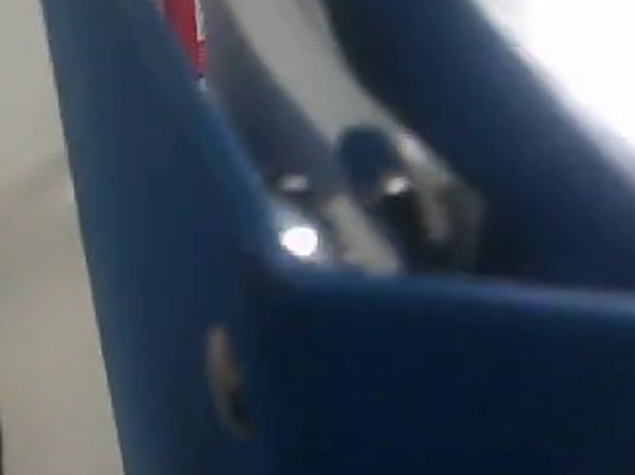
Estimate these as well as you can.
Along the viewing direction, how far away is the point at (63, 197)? Maybe 16.8 inches.
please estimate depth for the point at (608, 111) It's roughly 19.0 inches from the lens.
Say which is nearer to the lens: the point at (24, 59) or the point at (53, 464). Going with the point at (53, 464).
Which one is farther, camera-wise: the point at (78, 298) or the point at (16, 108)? the point at (16, 108)
